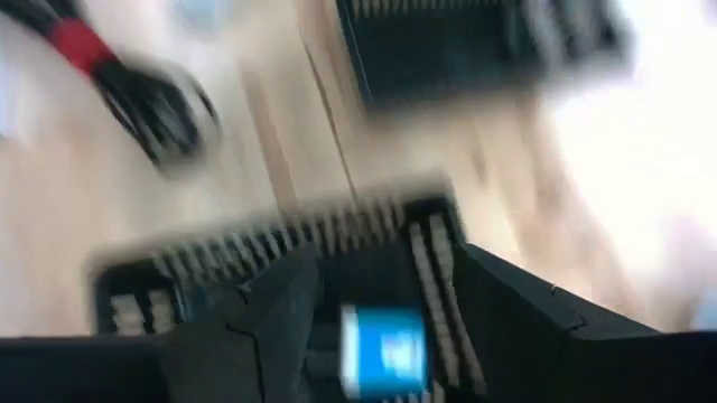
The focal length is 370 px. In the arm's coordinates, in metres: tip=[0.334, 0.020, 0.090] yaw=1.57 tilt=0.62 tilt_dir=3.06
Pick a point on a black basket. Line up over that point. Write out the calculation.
Black basket: pixel (382, 240)
Going straight down, the gripper lands at: (366, 280)
Gap right in the picture ≈ 0.010 m
Gap up in the picture ≈ 0.023 m
Picture right, in the arm's axes = (cos(yaw), sin(yaw)) = (cos(1.57), sin(1.57)) = (0.001, 1.000)
Picture up, in the arm's axes = (-sin(yaw), cos(yaw)) = (-1.000, 0.001)
Move = gap right · picture right + gap up · picture up = 0.010 · (0.001, 1.000) + 0.023 · (-1.000, 0.001) = (-0.023, 0.010) m
Goal = tip + move = (0.334, 0.020) + (-0.023, 0.010) = (0.311, 0.030) m
Distance to move = √((-0.023)² + 0.010²) = 0.025 m
Already lined up (within 0.02 m)? 0.025 ≥ 0.02, so no
